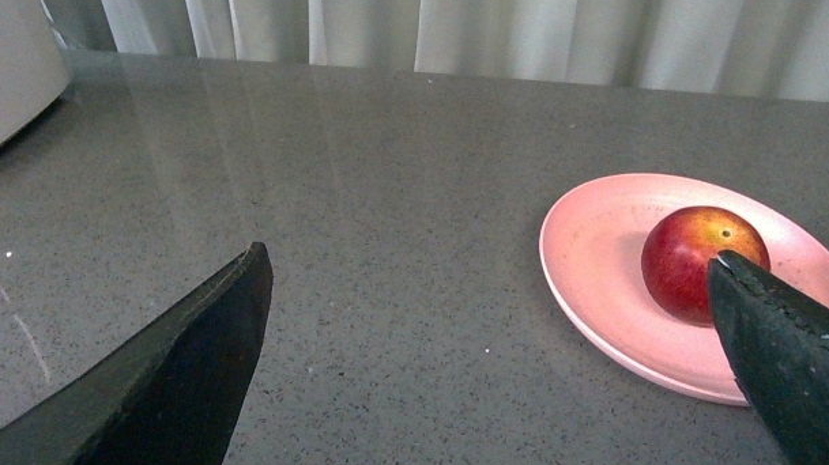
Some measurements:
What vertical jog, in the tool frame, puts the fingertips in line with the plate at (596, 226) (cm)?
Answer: down: 22.1
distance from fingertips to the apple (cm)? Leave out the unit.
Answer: 31.2
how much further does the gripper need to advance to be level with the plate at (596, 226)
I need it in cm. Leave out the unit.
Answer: 29.7
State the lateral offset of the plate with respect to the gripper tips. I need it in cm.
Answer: right: 13.2
